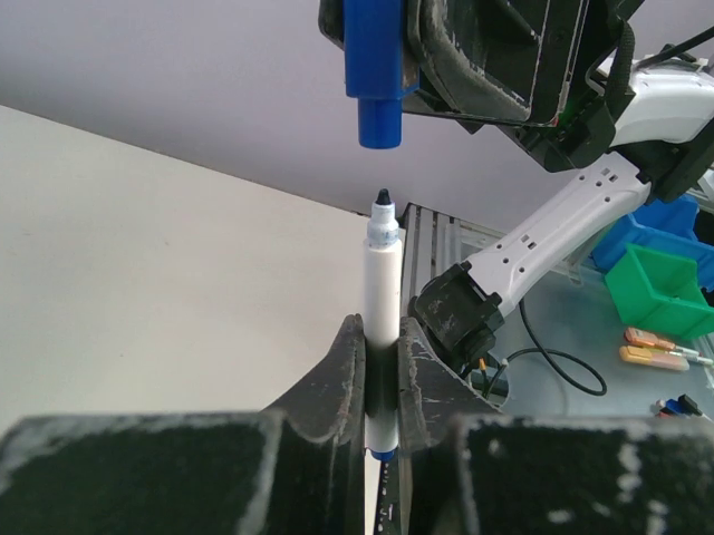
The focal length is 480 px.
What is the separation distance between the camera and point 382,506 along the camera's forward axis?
0.291 ft

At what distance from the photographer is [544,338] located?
674 millimetres

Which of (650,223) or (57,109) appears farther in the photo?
(650,223)

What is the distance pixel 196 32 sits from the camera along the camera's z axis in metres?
0.666

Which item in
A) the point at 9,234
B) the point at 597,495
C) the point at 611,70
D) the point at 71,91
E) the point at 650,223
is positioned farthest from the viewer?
the point at 650,223

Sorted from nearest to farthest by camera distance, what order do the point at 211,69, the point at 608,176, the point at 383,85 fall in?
the point at 383,85
the point at 608,176
the point at 211,69

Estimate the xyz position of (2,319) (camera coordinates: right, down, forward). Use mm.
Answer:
(-351, 52, 496)

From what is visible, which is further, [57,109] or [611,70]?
[57,109]

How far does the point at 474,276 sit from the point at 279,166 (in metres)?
0.431

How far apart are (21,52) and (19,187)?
239 mm

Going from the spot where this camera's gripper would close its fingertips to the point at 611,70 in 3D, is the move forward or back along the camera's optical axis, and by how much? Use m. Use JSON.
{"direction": "forward", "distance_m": 0.115}

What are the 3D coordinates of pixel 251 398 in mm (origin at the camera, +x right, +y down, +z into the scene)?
(-108, 136, 504)

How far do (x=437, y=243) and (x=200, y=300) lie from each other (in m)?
0.370

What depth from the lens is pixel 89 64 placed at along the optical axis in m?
0.716

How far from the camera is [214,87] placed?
0.714 m

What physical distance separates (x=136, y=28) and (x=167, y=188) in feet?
0.725

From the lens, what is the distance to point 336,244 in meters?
0.699

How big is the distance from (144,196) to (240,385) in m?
0.313

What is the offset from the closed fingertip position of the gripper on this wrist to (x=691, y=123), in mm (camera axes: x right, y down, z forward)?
(271, -139, 231)

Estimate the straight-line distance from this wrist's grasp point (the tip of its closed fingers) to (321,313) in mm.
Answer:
460

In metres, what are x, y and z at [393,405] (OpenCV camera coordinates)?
(0.006, 0.023, 0.080)

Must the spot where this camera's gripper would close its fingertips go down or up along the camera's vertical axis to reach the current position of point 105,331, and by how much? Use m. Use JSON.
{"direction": "down", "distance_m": 0.049}

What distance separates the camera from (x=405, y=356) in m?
0.107

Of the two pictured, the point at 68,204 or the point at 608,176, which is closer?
the point at 608,176

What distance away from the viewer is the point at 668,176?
16.77 inches

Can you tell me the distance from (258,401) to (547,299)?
0.475m

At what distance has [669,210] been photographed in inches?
34.45
